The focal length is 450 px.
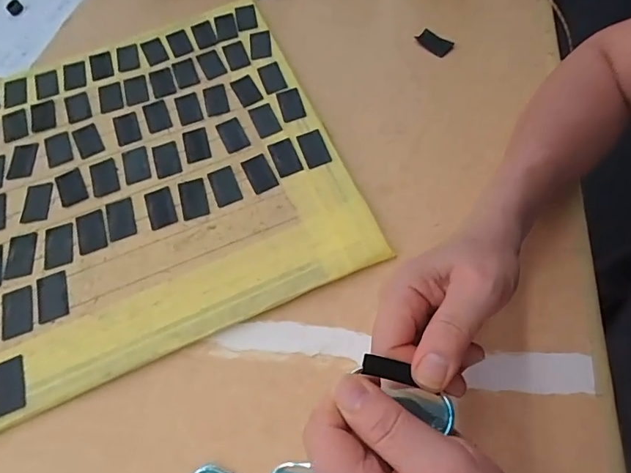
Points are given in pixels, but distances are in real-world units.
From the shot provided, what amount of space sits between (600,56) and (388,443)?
340 mm

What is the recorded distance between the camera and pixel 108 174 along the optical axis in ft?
1.484

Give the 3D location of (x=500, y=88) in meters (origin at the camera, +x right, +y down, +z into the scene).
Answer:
(0.188, -0.151, 0.433)

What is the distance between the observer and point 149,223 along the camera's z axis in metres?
0.420

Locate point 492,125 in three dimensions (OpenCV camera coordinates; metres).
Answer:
(0.171, -0.107, 0.410)

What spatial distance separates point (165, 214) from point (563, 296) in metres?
0.344

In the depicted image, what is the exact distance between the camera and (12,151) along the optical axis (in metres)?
0.488

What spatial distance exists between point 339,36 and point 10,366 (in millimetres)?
429

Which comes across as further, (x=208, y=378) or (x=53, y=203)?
(x=53, y=203)

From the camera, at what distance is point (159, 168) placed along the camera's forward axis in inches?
17.62

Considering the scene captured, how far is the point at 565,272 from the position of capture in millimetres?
329

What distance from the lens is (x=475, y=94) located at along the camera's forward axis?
17.20 inches

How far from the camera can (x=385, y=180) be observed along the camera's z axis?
0.406 m

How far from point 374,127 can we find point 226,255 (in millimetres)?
189

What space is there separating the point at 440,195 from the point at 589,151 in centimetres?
12.4

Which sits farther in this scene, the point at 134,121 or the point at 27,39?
the point at 27,39

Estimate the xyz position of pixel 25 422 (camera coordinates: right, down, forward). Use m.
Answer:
(-0.208, 0.136, 0.353)

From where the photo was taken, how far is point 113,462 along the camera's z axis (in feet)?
1.099

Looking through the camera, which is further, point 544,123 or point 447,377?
point 544,123

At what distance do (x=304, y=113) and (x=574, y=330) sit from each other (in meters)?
0.315

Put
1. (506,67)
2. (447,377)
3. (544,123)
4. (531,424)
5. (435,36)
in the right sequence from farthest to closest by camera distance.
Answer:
(435,36)
(506,67)
(544,123)
(531,424)
(447,377)

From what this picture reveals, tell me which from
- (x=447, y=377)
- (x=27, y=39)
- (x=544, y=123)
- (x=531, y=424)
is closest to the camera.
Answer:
(x=447, y=377)

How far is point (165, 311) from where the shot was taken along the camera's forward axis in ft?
1.229
